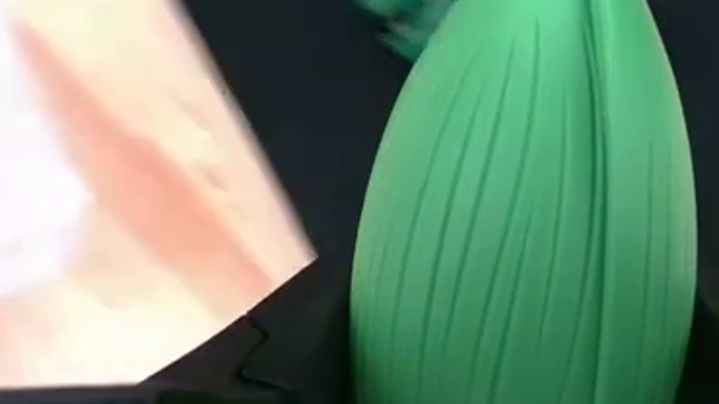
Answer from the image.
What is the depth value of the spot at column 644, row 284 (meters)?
0.071 meters
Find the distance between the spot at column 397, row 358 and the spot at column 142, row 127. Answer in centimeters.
16.2 centimeters
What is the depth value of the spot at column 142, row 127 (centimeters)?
21.6 centimeters
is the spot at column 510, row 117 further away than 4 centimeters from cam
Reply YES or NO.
YES
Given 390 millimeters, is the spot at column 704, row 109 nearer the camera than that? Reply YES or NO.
YES
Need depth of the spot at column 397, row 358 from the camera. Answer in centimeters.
7.8 centimeters
